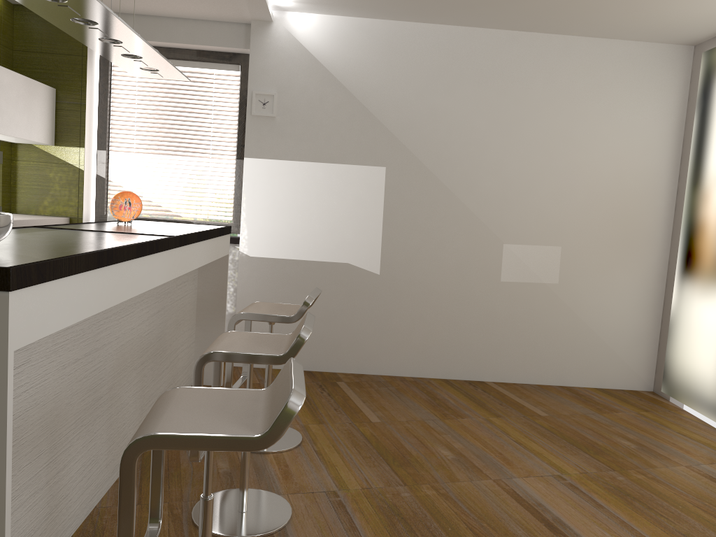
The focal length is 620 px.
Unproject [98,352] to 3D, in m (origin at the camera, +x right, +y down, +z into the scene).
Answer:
(-1.05, 0.34, 2.52)

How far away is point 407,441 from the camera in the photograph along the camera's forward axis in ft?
11.8

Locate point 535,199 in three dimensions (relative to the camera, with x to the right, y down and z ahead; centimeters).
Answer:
(140, -54, 488)

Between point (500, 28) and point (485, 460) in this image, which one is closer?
point (485, 460)

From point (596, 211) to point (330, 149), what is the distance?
215cm

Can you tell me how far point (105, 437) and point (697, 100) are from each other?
462cm

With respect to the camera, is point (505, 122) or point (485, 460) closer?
point (485, 460)

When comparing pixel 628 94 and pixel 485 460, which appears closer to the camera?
pixel 485 460

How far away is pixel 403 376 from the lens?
196 inches

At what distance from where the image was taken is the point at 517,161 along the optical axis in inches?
191

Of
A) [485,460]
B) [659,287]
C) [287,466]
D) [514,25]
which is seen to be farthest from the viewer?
[659,287]

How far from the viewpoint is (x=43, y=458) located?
208 centimetres

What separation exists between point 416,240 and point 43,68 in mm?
3162

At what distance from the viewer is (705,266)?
444cm

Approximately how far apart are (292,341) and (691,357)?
345cm

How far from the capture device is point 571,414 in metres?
4.30

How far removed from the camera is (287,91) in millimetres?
4730

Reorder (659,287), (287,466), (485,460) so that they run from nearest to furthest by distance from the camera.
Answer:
(287,466)
(485,460)
(659,287)

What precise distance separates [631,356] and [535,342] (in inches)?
31.6

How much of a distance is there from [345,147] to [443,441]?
2.34 meters

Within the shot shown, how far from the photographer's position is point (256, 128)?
4749mm

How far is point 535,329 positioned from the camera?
499cm

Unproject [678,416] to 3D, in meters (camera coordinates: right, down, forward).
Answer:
(2.30, 1.06, 4.44)
